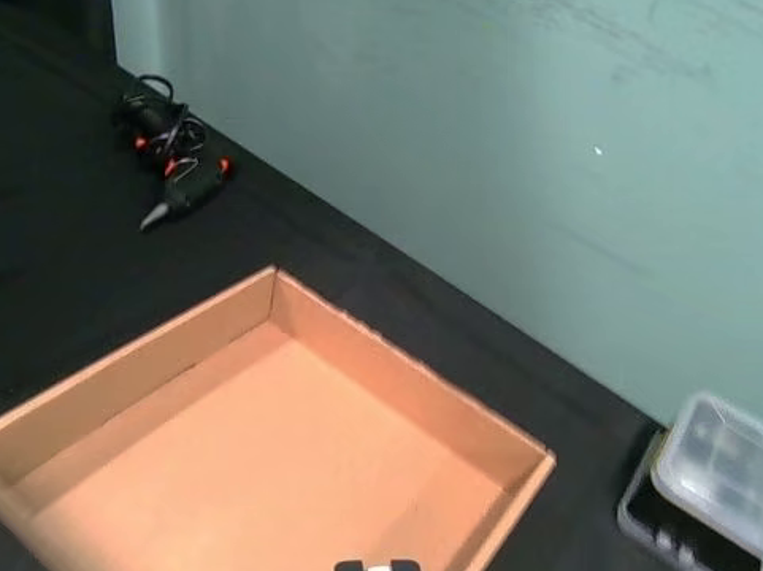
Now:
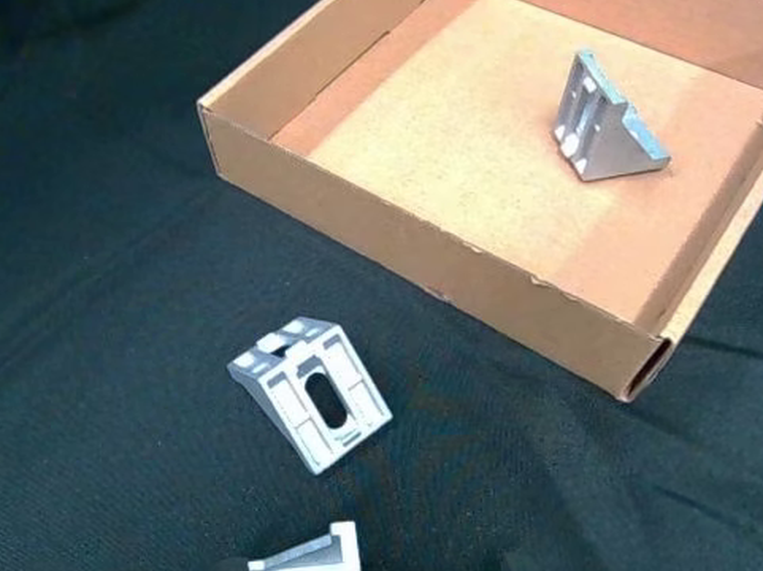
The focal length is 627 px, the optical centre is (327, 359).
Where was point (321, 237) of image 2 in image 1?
out of view
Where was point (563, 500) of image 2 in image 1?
out of view
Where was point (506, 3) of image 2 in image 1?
[305, 356]
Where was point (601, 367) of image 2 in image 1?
out of view
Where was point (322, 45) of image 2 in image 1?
[113, 385]
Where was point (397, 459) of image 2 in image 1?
out of view
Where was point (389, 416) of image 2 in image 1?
out of view
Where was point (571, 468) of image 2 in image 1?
out of view
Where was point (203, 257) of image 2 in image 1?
out of view
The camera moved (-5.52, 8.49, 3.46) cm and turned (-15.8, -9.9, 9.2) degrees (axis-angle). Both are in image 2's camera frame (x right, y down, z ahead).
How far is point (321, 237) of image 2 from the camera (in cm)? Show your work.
Same point in image 1: out of view, so can't triangulate
Estimated depth ≈ 26.9 cm
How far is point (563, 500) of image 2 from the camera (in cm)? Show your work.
Same point in image 1: out of view, so can't triangulate
Estimated depth ≈ 21.0 cm
